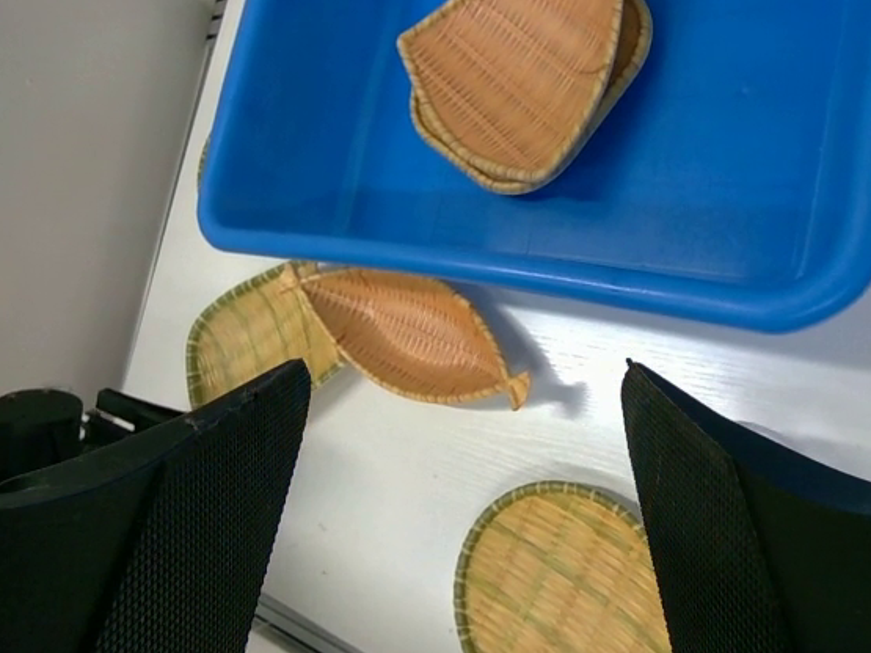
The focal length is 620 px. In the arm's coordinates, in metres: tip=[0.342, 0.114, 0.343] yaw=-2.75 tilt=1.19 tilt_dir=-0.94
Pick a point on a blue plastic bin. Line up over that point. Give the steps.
Blue plastic bin: at (788, 126)
Spot straight below the gripper: (726, 423)
Offset right in the picture ≈ 0.062 m
Offset up in the picture ≈ 0.204 m
Picture right, in the arm's axes = (cos(yaw), sin(yaw)) = (cos(-2.75), sin(-2.75)) = (-0.924, -0.382)
Picture up, in the arm's axes = (-sin(yaw), cos(yaw)) = (0.382, -0.924)
Move = offset right · picture right + offset up · picture up = 0.062 · (-0.924, -0.382) + 0.204 · (0.382, -0.924) = (0.021, -0.212) m
Target = tip + move = (0.342, 0.114) + (0.021, -0.212) = (0.363, -0.098) m
Length of the move = √(0.021² + (-0.212)²) = 0.213 m
Already lined up (within 0.02 m)? 0.213 ≥ 0.02, so no
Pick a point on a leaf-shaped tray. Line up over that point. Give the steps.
Leaf-shaped tray: at (411, 333)
Spot straight below the gripper: (726, 423)
Offset right in the picture ≈ -0.264 m
Offset up in the picture ≈ 0.085 m
Picture right, in the arm's axes = (cos(yaw), sin(yaw)) = (cos(-2.75), sin(-2.75)) = (-0.924, -0.382)
Picture up, in the arm's axes = (-sin(yaw), cos(yaw)) = (0.382, -0.924)
Move = offset right · picture right + offset up · picture up = -0.264 · (-0.924, -0.382) + 0.085 · (0.382, -0.924) = (0.276, 0.022) m
Target = tip + move = (0.342, 0.114) + (0.276, 0.022) = (0.618, 0.136) m
Length of the move = √(0.276² + 0.022²) = 0.277 m
Already lined up (within 0.02 m)? 0.277 ≥ 0.02, so no
